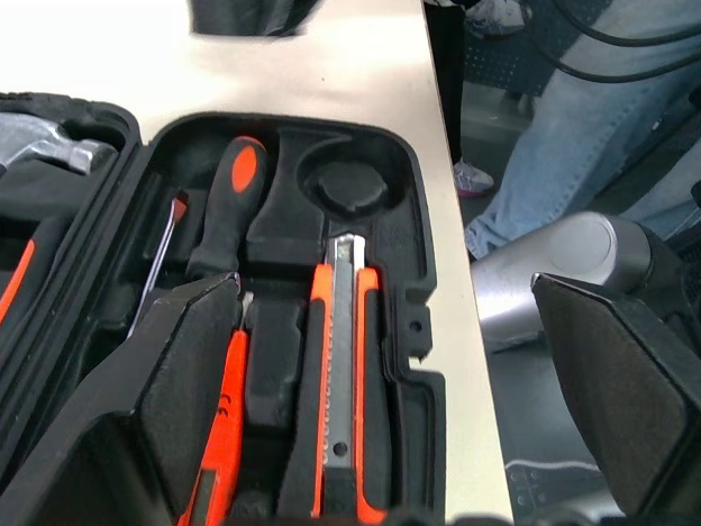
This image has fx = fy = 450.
From the look of it, pixel column 393, row 178 is 23.5 cm from the camera.
From the lens, pixel column 649, row 211 is about 84.5 cm away.
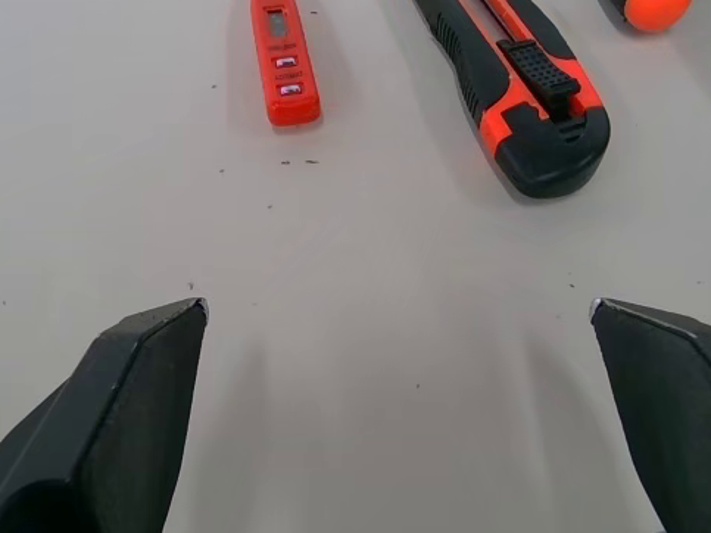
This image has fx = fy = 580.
From the look of it, pixel column 596, row 308 is 10.3 cm from the camera.
From the lens, pixel column 395, row 24 is about 22.2 cm away.
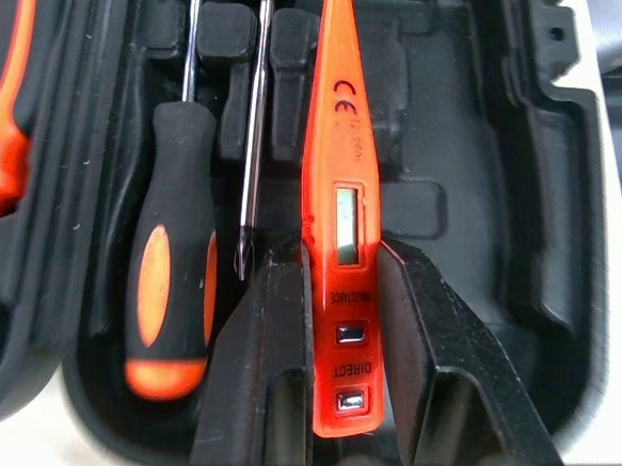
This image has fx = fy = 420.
From the look of it, pixel column 533, row 330 is 12.2 cm from the camera.
From the lens, pixel column 157, row 403 is about 11.2 cm away.
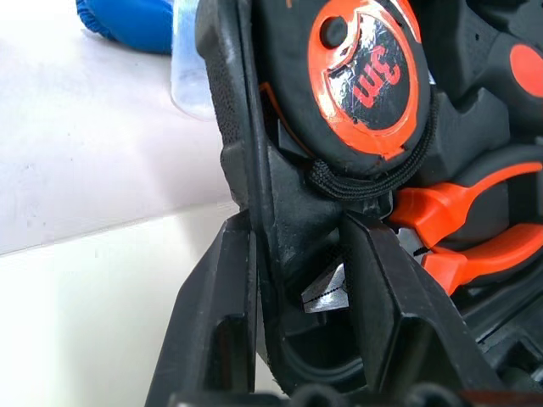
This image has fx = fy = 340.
From the look of it, pixel column 422, row 65 is 10.8 cm from the camera.
From the lens, pixel column 270, row 255 is about 8.3 cm away.
